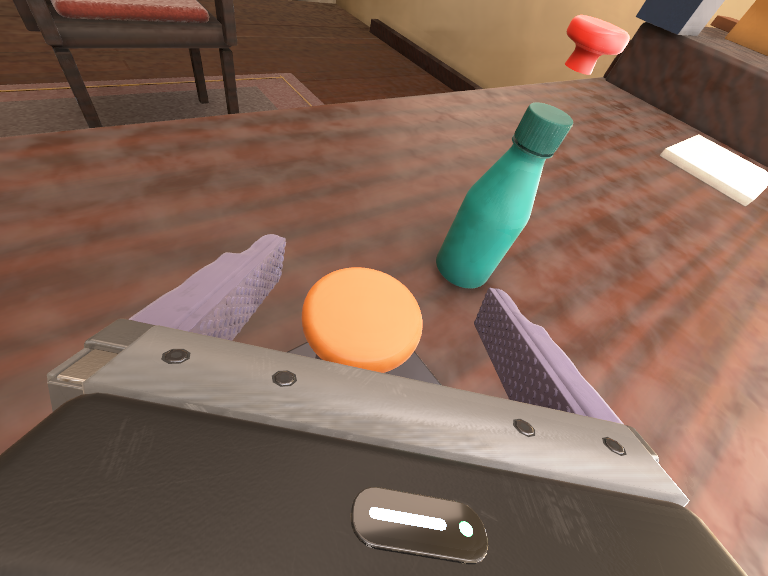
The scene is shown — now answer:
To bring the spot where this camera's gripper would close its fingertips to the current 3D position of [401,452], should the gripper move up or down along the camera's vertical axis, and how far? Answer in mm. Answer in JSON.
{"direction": "down", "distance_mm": 31}

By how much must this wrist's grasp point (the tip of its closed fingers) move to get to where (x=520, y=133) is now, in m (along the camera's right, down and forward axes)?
(0.100, -0.111, 0.065)

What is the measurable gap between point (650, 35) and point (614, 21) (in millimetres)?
1571

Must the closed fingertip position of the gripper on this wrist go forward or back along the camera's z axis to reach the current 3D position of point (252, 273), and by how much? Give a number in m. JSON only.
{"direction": "back", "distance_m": 0.052}

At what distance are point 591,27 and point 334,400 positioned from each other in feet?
0.822

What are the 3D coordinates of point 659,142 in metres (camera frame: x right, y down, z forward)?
(0.628, -0.332, 0.775)

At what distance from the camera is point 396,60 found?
308.2 centimetres

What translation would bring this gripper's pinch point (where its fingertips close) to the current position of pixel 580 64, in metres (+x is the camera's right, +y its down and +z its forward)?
(0.123, -0.138, 0.028)

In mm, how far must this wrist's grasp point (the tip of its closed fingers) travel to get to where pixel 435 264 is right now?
193

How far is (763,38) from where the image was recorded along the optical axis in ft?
3.236

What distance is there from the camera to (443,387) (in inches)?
3.02

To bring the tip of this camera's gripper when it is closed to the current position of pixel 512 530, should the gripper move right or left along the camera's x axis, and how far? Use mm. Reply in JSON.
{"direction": "right", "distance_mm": 18}

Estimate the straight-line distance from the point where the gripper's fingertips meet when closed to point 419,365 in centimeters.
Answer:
8.5

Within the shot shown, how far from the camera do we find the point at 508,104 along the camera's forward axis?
0.720 meters

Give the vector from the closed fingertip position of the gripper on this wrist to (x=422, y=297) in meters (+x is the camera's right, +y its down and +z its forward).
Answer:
(0.038, 0.012, 0.150)

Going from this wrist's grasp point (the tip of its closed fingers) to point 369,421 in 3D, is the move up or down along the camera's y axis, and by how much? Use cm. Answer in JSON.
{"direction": "down", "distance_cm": 2.7}

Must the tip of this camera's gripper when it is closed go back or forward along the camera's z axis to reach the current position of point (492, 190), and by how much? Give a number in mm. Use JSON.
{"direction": "forward", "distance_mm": 93}

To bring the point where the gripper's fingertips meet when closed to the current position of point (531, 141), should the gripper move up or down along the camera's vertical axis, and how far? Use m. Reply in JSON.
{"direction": "up", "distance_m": 0.104}

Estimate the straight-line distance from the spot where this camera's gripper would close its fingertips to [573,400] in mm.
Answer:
106

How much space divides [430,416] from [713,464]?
0.372 metres
